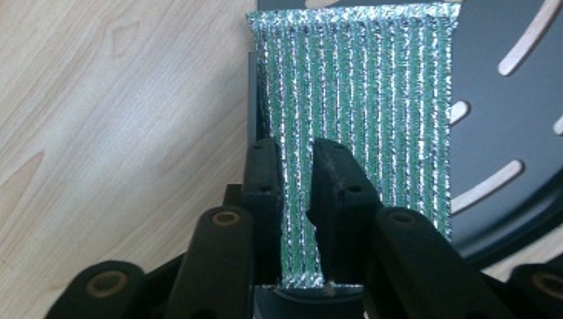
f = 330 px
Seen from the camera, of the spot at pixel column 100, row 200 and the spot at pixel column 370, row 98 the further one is the spot at pixel column 100, row 200.
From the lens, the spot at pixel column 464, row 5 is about 16 cm away.
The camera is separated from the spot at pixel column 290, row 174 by 14 cm.
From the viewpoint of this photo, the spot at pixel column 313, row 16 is 13 cm away.
